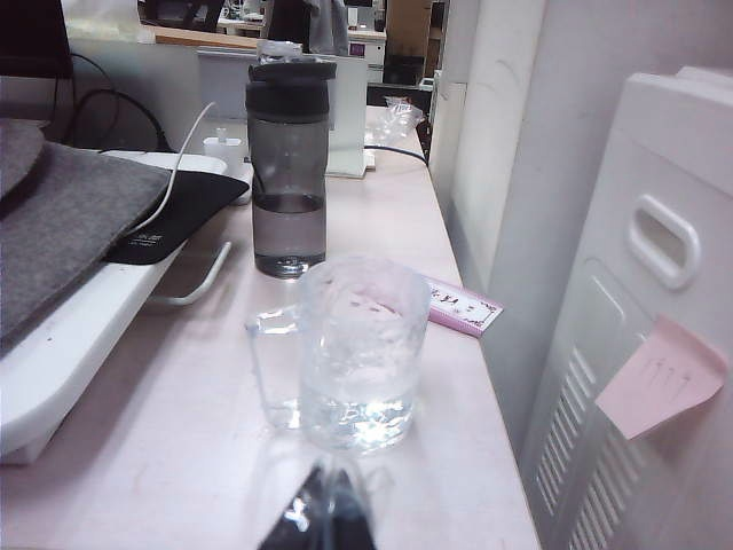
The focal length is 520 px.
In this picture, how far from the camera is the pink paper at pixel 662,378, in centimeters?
32.0 centimeters, roughly.
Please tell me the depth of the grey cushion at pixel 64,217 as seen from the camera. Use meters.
The grey cushion at pixel 64,217 sits about 0.405 meters away.
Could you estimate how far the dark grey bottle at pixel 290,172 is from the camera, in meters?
It's roughly 0.456 meters from the lens.
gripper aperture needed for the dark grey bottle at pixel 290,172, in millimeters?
It's about 64 millimeters across.
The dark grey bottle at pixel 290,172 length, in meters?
Somewhere around 0.194 meters.
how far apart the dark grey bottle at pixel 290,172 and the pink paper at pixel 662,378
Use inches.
About 12.8 inches.
